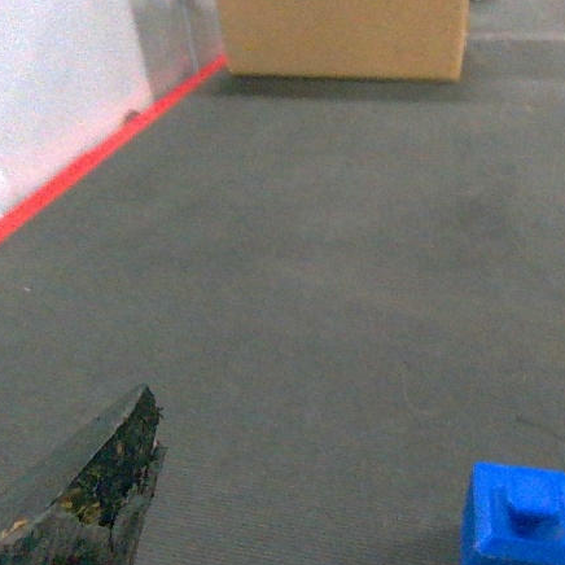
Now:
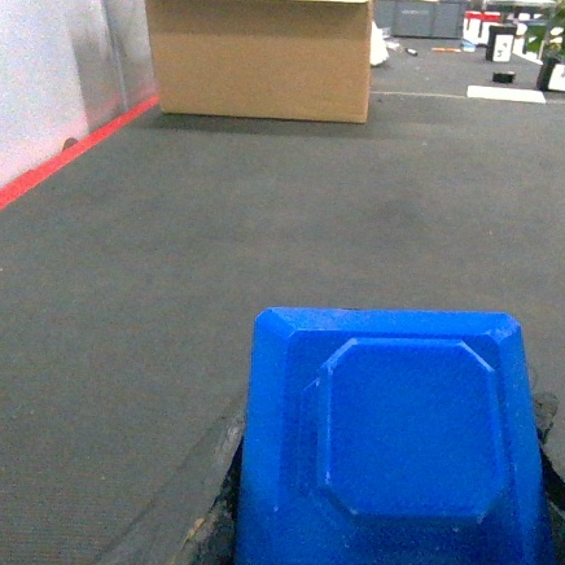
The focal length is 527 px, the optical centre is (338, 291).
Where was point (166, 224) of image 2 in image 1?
[208, 229]
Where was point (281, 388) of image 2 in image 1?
moved
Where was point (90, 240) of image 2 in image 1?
[123, 250]
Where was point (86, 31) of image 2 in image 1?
out of view
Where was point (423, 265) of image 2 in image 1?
[508, 298]
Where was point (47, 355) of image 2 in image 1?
[43, 420]
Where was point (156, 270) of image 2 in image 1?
[185, 296]
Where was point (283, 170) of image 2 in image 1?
[352, 150]
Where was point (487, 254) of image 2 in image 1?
out of view
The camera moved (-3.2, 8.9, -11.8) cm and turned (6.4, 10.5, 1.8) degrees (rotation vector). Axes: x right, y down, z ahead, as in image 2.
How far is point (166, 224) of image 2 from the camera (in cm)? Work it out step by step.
Same point in image 1: (208, 229)
Lens distortion: small
Without the rotation = (208, 229) rotated by (-6.4, -10.5, -1.8) degrees = (100, 292)
Disparity in y = 292 - 224 = 68 px
Pixels from centre = 292 - 291 = 1 px
Depth = (focal length · move down - pixels from centre · move ahead) / disparity = (527 · 8.9 - 1 · (-11.8)) / 68 = (4690.3 - (-11.8)) / 68 = 4702.1 / 68 = 69.1 cm
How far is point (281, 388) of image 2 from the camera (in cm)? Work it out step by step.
Same point in image 1: it moved, so can't triangulate
Estimated depth ≈ 7.5 cm
